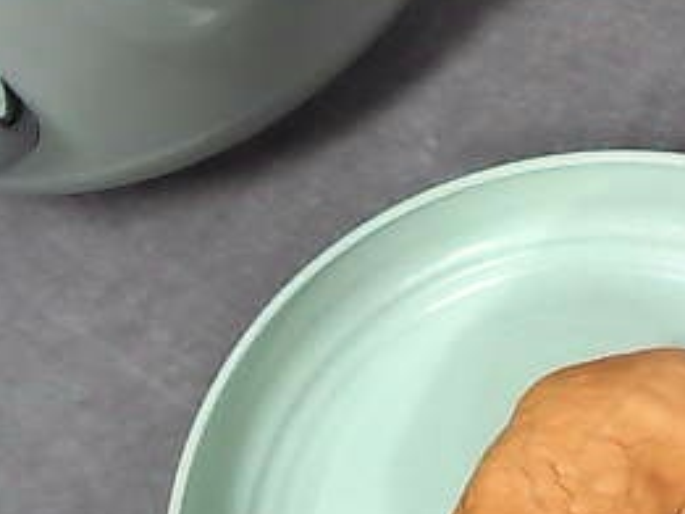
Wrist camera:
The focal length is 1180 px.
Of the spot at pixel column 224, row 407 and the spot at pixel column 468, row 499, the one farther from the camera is the spot at pixel column 224, row 407.
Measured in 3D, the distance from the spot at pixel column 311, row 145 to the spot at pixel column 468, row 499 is 13.9 cm.
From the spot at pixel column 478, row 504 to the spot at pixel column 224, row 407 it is 8.1 cm.
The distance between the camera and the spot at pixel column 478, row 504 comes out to 24.7 cm.
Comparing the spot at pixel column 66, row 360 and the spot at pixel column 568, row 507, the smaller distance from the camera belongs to the spot at pixel column 568, row 507.
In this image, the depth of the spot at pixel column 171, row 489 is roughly 32.3 cm.
